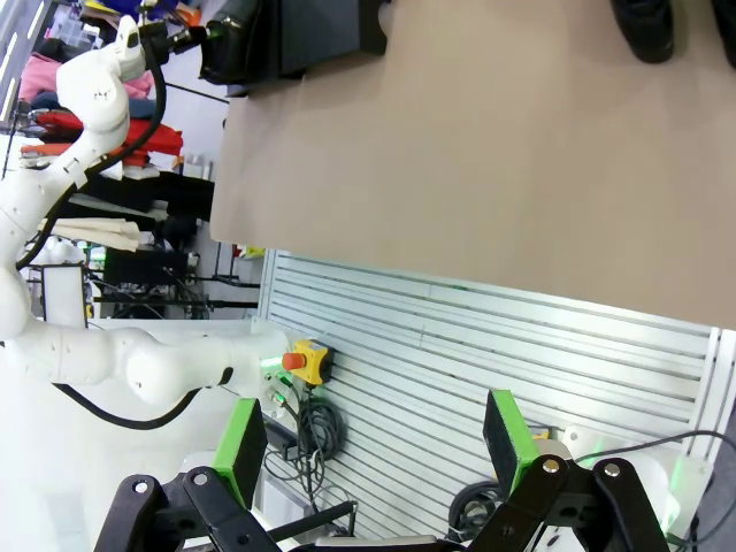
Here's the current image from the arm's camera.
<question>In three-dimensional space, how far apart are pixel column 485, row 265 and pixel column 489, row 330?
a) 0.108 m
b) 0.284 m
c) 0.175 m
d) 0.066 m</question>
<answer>c) 0.175 m</answer>
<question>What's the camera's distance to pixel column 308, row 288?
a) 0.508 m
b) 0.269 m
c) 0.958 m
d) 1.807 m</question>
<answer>c) 0.958 m</answer>
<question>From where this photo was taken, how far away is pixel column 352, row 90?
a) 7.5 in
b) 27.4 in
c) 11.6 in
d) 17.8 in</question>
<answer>b) 27.4 in</answer>
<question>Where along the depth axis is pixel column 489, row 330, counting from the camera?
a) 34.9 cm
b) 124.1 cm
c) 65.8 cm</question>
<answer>c) 65.8 cm</answer>
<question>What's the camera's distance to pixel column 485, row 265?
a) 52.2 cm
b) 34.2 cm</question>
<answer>a) 52.2 cm</answer>
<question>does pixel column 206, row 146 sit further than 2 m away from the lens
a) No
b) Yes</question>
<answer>b) Yes</answer>
